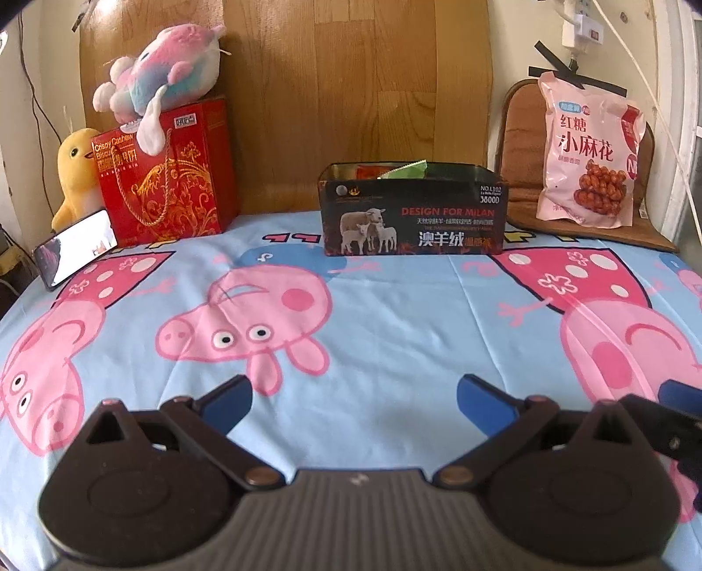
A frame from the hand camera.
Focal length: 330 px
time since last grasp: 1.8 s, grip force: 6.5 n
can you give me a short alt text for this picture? a gripper's view of a bed with a pink pig cartoon sheet and a few items lined up along the headboard.
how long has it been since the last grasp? it's been 1.8 s since the last grasp.
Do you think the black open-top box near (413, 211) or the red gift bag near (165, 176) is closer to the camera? the black open-top box
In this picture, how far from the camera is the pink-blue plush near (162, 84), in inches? approximately 11 inches
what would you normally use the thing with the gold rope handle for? it's for carrying gifts or shopping.
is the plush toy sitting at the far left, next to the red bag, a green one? no, it's yellow
